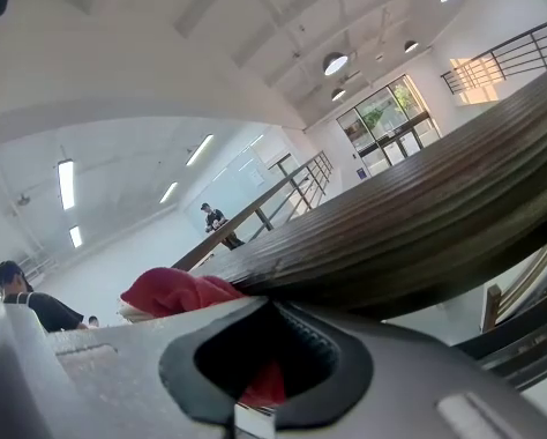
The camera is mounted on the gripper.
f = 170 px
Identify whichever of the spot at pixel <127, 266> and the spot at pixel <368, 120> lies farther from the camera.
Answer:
the spot at pixel <368, 120>
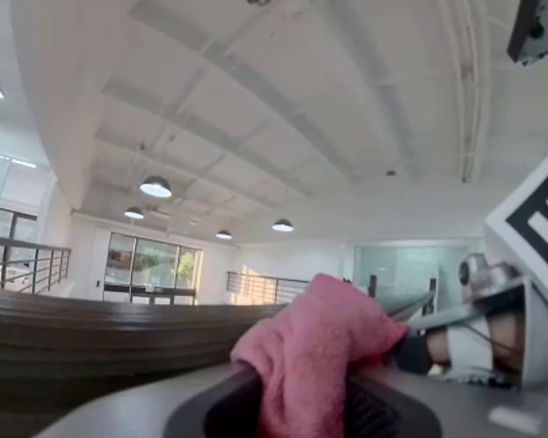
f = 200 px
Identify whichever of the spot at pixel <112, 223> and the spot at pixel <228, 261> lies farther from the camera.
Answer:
the spot at pixel <228, 261>
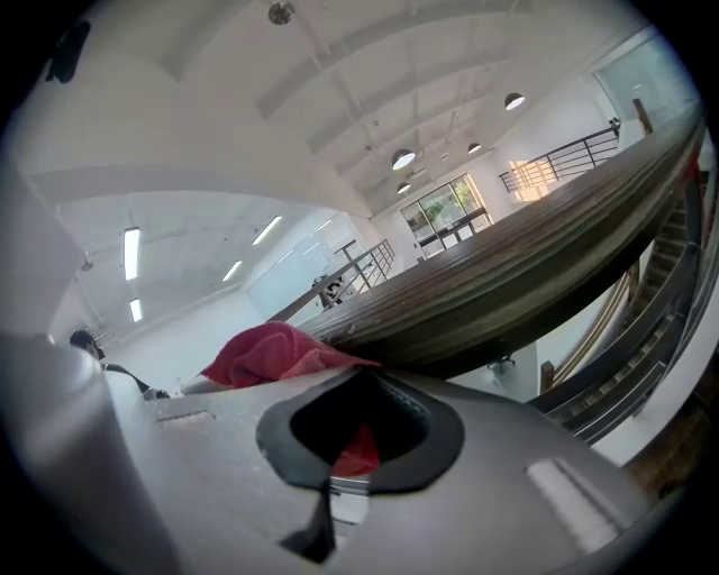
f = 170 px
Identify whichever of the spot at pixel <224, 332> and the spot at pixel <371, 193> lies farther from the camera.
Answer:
the spot at pixel <371, 193>
